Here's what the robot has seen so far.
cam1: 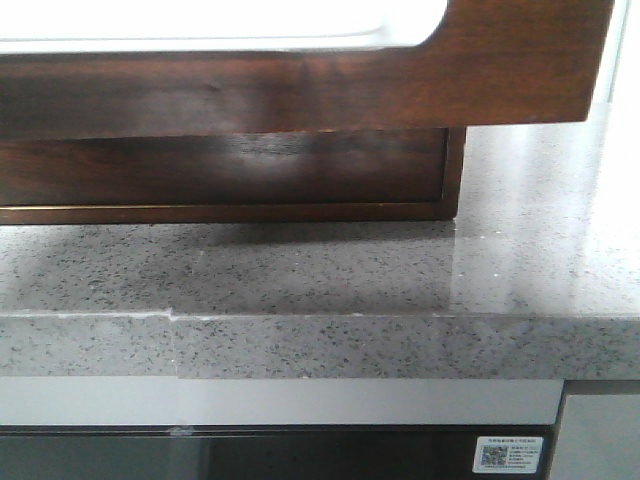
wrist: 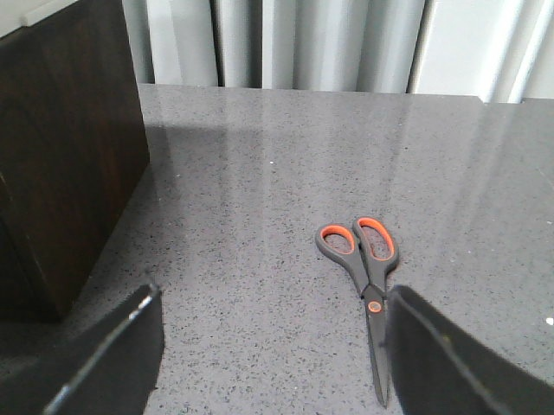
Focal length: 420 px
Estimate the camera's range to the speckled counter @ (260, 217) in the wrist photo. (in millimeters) 457 millimeters
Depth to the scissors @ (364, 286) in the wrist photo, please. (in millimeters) 370 millimeters
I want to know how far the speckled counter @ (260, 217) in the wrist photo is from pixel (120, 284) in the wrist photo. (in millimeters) 154 millimeters
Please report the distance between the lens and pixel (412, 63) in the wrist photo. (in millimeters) 721 millimeters
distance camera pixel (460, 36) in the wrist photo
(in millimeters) 671 millimeters
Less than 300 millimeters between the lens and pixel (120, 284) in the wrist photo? No
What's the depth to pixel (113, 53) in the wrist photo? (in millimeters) 405 millimeters
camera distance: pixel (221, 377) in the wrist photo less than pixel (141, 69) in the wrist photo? Yes
